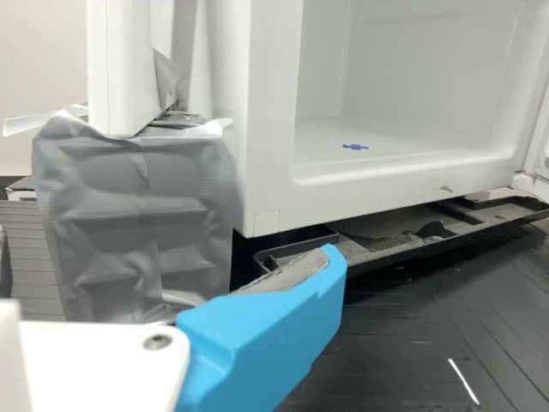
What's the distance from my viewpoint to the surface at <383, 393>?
about 7.1 in
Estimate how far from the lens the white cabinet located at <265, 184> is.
about 9.2 in
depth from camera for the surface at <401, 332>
about 8.8 in
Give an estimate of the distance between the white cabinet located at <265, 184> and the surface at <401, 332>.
about 4.7 in
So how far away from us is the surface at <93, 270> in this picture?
about 7.8 in
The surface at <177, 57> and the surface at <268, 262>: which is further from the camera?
the surface at <177, 57>
